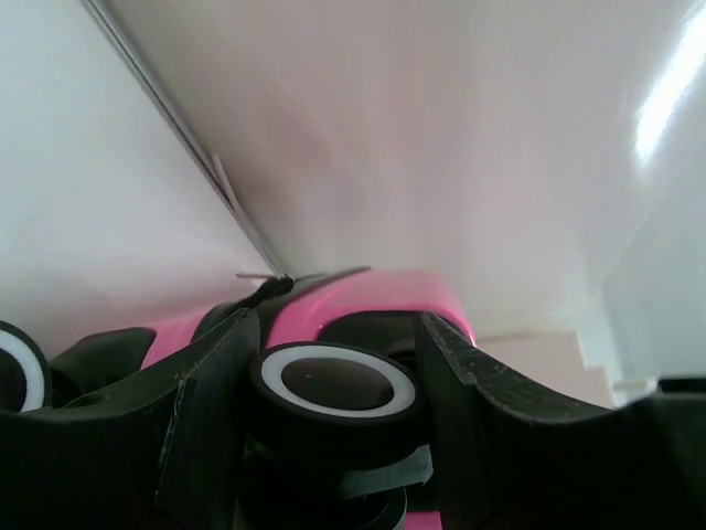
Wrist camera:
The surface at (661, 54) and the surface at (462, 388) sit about 44 centimeters from each other.
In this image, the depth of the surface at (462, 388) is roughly 8 centimeters.
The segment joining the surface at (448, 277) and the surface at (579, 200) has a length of 24 centimeters.
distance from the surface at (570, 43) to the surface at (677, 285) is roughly 61 centimeters
